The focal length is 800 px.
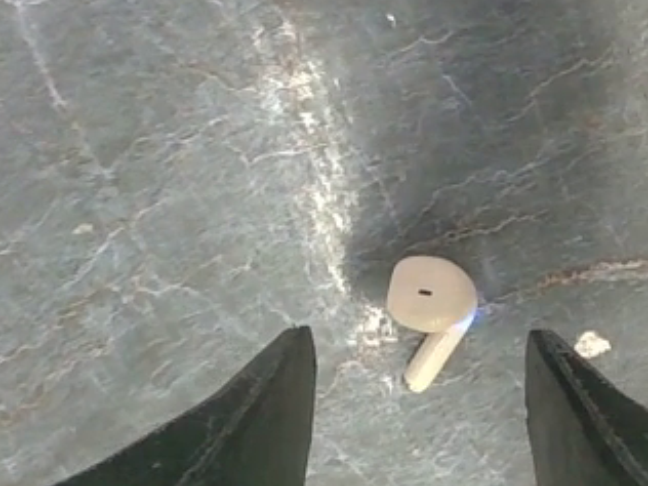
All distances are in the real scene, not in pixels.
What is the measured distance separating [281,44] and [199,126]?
0.025 m

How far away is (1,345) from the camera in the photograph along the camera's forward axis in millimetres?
199

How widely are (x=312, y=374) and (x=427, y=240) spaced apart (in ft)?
0.130

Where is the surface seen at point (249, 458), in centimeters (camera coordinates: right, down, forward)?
(-0.8, 2.4, 9.3)

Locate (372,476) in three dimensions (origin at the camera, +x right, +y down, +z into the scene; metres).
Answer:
(0.011, 0.054, 0.187)

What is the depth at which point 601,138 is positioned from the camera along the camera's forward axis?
0.486 feet

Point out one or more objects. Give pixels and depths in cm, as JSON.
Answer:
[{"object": "pale peach earbud", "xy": [431, 302], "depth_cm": 16.2}]

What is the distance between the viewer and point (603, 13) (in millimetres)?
140

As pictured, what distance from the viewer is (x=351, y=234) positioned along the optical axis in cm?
16.8

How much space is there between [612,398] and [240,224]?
9.2 centimetres

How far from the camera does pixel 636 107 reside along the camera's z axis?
0.145m

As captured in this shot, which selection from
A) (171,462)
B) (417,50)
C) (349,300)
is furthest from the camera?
(349,300)

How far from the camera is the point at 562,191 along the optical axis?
0.153 meters

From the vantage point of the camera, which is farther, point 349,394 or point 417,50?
point 349,394

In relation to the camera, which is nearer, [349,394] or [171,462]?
[171,462]

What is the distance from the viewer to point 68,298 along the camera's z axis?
190 mm

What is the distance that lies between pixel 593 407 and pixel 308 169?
8.4cm

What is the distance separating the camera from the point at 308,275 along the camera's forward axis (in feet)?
0.568
